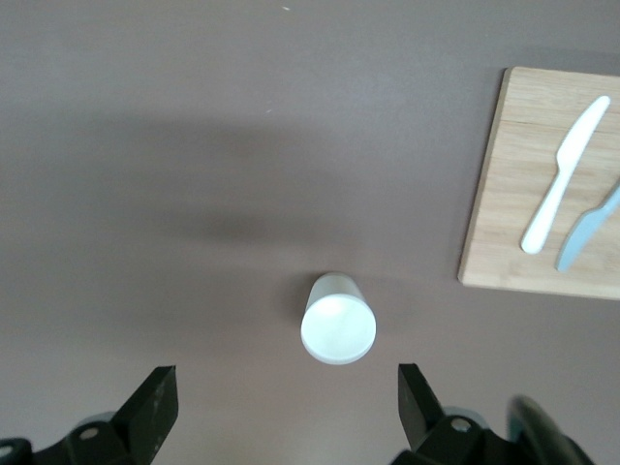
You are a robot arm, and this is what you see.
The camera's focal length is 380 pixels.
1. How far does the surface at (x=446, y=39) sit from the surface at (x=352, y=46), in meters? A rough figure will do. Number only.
0.09
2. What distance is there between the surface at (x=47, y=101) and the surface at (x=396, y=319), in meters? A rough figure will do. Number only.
0.46
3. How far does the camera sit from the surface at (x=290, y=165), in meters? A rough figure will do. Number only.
0.41
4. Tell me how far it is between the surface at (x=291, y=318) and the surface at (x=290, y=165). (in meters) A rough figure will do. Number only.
0.19
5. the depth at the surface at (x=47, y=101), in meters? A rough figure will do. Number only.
0.39
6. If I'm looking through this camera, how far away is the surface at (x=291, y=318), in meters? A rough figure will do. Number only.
0.47
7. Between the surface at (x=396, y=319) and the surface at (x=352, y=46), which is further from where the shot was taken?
surface at (x=396, y=319)
